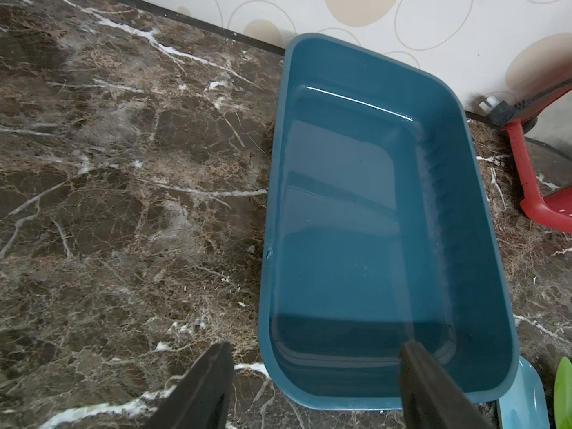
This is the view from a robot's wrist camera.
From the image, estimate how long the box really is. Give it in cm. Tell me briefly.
Lengthwise, the box comes in at around 35.6 cm.
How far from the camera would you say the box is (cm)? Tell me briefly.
Measured from the camera, the box is 32.1 cm away.
